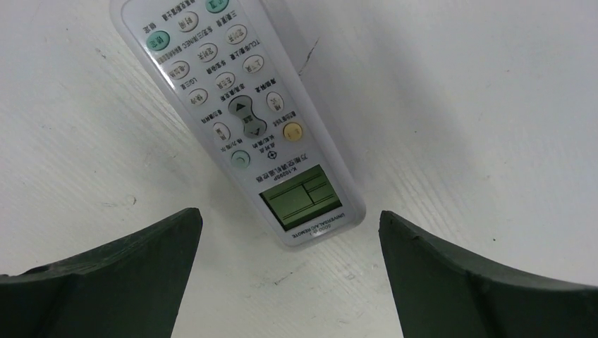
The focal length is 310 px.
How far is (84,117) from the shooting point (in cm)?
14.1

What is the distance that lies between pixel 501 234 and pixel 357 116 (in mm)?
118

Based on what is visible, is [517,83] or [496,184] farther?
[496,184]

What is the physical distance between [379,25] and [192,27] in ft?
0.243

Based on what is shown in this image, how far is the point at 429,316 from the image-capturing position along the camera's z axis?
0.270ft

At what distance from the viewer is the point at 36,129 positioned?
143mm

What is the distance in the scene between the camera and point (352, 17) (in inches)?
4.90

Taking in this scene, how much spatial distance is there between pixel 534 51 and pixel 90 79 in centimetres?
19.6

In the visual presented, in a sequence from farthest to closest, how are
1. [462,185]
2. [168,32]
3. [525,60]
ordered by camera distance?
[462,185] → [525,60] → [168,32]

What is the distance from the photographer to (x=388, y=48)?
13.1 cm

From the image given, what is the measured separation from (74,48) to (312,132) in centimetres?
10.7

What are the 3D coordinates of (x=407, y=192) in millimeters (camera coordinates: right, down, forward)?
(60, 11, 165)

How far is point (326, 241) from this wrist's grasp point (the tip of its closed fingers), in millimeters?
44

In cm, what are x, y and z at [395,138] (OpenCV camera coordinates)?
(4.8, -1.7, 15.0)

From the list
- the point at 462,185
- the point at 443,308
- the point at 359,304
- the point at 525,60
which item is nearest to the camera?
the point at 443,308

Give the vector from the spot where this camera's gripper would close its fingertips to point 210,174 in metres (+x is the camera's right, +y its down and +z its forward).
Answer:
(-0.039, -0.016, 0.007)

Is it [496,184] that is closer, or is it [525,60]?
[525,60]

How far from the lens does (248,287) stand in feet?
0.642

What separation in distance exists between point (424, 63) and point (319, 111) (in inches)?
1.98

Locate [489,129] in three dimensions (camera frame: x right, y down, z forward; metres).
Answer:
(0.094, -0.021, 0.149)

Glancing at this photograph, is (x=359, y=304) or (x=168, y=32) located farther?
(x=359, y=304)

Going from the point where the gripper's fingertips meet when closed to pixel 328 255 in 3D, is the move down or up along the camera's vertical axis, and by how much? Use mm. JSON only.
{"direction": "down", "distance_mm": 33}

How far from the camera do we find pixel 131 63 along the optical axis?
13.1cm

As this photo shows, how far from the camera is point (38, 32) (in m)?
0.124

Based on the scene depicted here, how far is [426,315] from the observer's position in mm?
84

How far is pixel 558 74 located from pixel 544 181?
0.058 meters

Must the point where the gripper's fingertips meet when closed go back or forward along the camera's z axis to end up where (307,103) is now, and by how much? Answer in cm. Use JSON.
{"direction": "back", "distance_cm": 2.9}
